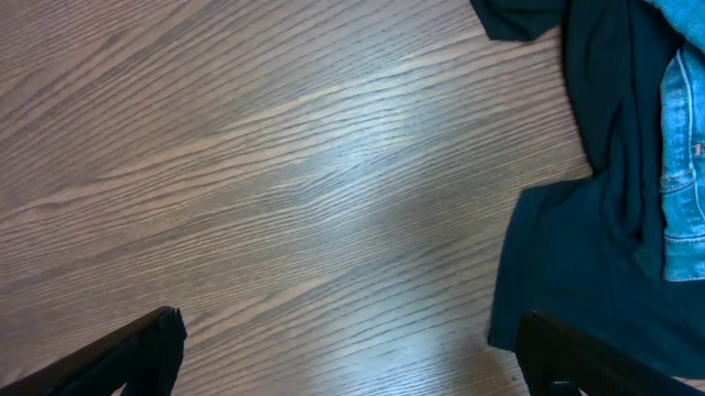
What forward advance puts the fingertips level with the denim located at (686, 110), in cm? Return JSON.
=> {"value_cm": 16.6}
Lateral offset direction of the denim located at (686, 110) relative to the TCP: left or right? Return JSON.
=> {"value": "right"}
